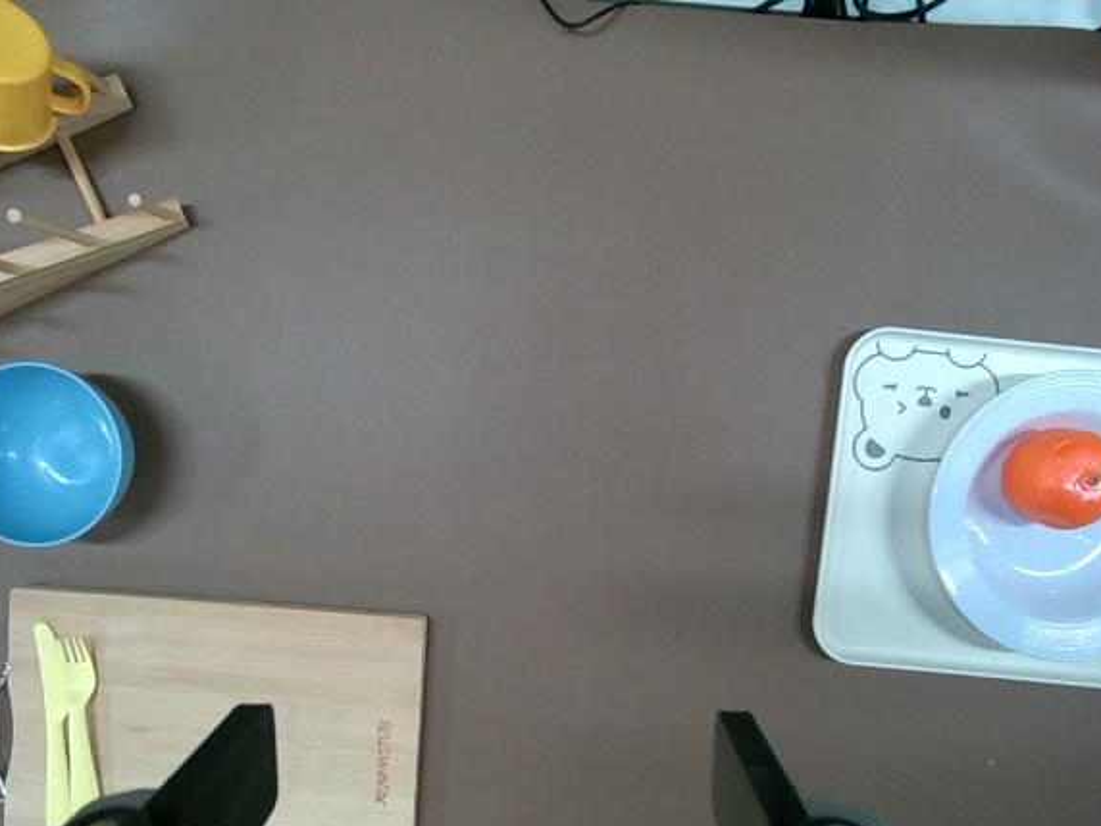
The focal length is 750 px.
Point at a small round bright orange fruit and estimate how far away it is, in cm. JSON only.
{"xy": [1065, 476], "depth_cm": 53.3}
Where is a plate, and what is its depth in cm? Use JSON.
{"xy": [1061, 595], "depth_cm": 59.3}
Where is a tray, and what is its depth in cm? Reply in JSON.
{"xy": [886, 615], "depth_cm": 59.4}
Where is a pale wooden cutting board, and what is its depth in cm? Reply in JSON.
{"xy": [337, 672], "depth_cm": 58.9}
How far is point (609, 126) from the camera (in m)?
0.581
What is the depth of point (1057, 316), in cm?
58.8
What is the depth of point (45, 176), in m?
0.586
